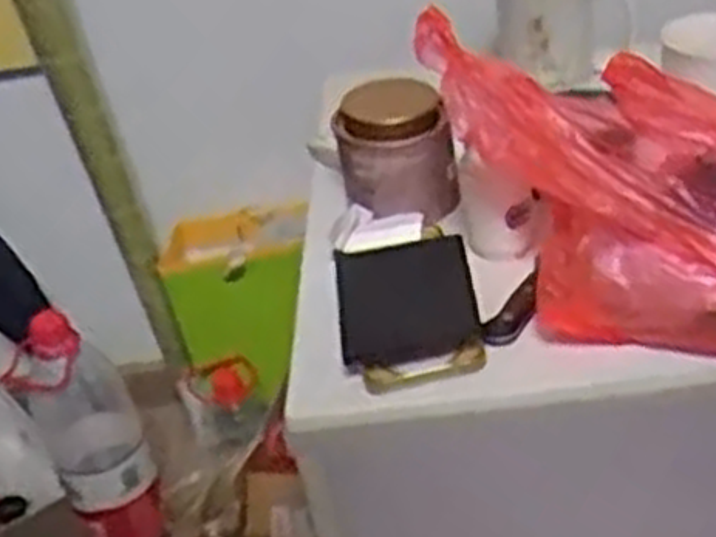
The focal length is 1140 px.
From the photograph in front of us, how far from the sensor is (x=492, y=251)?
31.77 inches

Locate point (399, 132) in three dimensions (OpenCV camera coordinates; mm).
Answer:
(31, -96, 818)

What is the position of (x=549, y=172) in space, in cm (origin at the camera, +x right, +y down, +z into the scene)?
(11.7, -5.9, 69.1)

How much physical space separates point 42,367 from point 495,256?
0.474 m

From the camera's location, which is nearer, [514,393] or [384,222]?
[514,393]

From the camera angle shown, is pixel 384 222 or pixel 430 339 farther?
pixel 384 222

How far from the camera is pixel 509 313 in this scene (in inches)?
29.12

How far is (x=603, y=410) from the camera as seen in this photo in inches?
28.49

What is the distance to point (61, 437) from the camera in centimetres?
108.5

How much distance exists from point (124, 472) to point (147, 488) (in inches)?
1.15

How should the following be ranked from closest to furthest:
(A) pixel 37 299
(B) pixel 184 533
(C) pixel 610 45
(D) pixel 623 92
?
(D) pixel 623 92 → (C) pixel 610 45 → (B) pixel 184 533 → (A) pixel 37 299

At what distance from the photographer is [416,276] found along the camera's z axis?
76.6cm

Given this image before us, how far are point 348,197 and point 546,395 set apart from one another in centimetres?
23.1

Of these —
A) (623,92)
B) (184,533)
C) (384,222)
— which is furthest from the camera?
(184,533)

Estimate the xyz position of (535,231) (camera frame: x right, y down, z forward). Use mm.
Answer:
(118, -25, 754)

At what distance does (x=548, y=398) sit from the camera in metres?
0.726

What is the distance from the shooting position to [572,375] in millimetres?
723

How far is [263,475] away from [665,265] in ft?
1.863

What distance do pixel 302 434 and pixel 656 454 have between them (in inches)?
9.04

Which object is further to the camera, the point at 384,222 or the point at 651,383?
the point at 384,222

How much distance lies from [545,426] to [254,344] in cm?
54.5

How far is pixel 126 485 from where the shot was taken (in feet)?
3.661

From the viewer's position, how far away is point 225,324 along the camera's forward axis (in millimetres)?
1235
